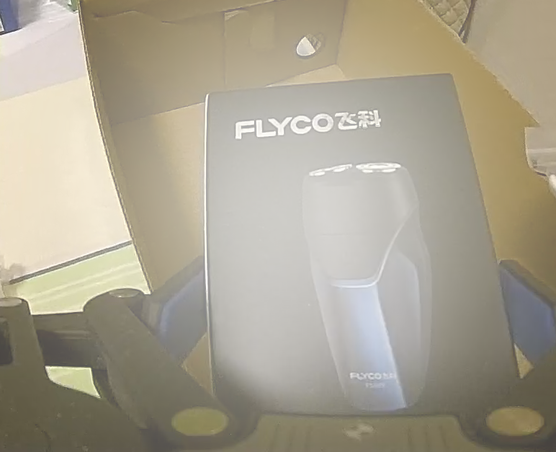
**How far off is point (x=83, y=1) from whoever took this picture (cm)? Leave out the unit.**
31.2

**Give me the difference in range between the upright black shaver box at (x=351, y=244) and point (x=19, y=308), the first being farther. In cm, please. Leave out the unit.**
4.6

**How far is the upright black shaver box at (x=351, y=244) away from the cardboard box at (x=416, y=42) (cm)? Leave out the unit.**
25.2

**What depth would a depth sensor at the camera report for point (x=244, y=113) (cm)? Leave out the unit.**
15.7

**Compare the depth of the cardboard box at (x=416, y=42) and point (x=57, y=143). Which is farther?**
point (x=57, y=143)

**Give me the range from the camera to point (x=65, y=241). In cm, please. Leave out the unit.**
36.8

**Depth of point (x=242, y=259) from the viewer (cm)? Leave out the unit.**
14.1

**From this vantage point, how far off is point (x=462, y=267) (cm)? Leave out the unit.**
13.5

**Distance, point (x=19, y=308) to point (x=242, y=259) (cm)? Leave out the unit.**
6.3

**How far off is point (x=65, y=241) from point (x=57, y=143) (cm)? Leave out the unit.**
9.3

